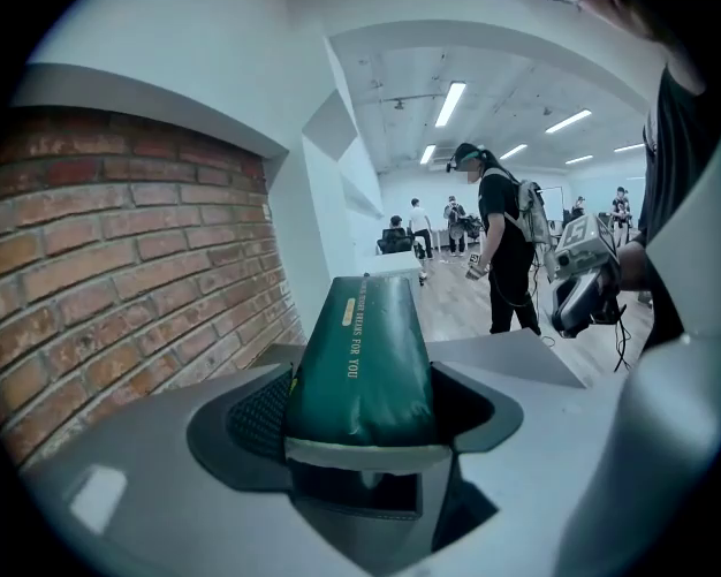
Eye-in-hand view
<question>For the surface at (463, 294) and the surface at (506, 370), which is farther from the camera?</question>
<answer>the surface at (463, 294)</answer>
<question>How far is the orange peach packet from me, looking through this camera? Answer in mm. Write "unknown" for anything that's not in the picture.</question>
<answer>unknown</answer>
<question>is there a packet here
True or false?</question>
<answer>true</answer>
